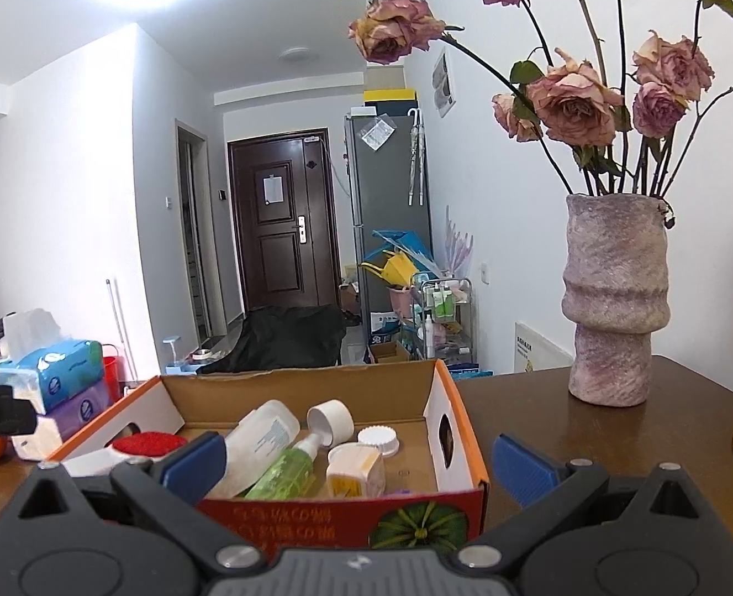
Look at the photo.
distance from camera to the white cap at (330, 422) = 14.8 inches
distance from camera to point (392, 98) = 115.8 inches
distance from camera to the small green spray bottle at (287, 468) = 12.3 inches
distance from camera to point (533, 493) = 3.7 inches
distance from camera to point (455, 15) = 63.9 inches
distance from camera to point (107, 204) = 93.7 inches
